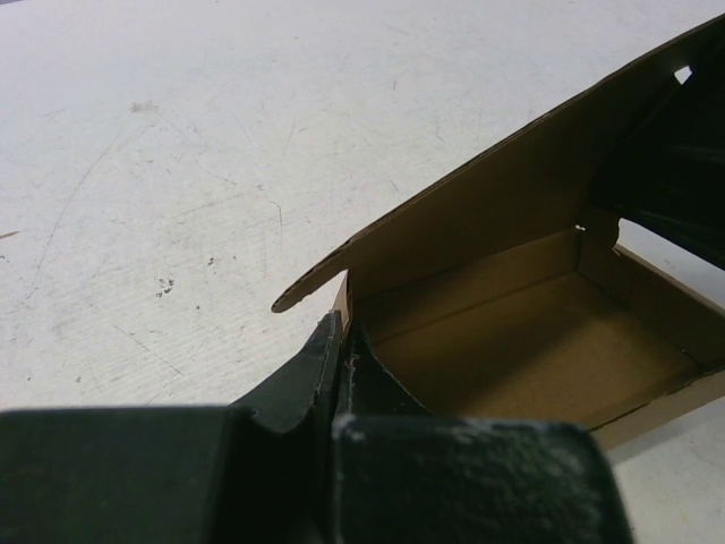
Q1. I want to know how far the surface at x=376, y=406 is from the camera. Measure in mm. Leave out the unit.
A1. 77

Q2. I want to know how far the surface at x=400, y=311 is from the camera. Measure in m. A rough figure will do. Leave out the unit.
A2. 0.18

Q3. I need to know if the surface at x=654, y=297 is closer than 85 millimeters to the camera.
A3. no

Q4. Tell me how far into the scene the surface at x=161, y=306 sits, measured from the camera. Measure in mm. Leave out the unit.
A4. 217

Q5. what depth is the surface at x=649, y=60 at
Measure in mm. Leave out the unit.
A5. 122

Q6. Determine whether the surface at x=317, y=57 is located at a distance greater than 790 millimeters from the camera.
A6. no

